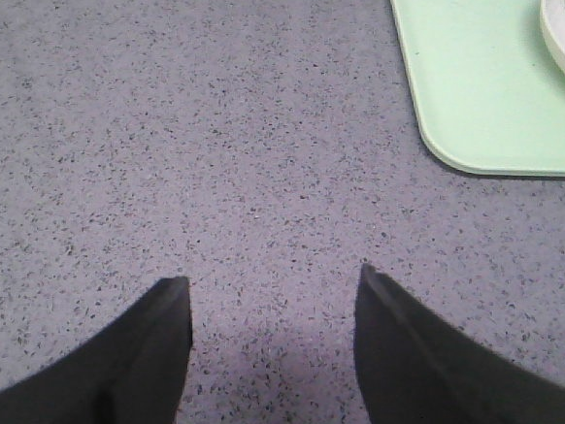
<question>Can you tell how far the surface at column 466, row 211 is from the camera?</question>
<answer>Roughly 29.6cm</answer>
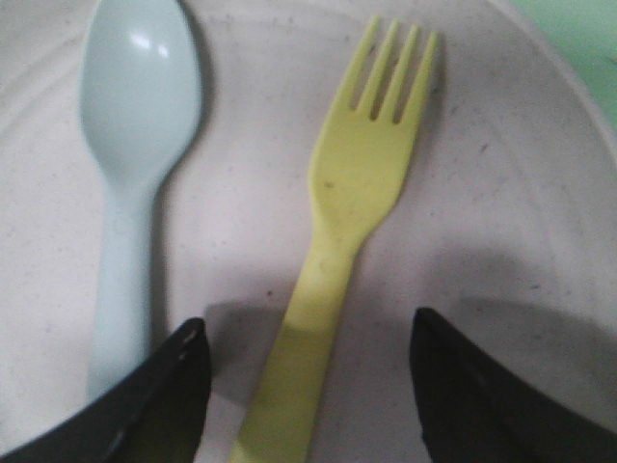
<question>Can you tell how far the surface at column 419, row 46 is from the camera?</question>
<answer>Roughly 13.0cm</answer>
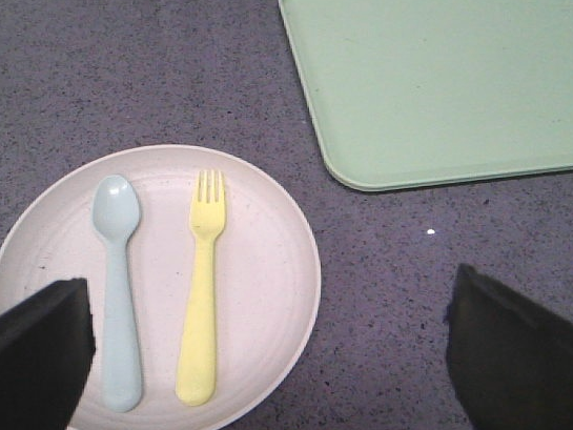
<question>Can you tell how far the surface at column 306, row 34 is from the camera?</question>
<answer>Roughly 48.6cm</answer>
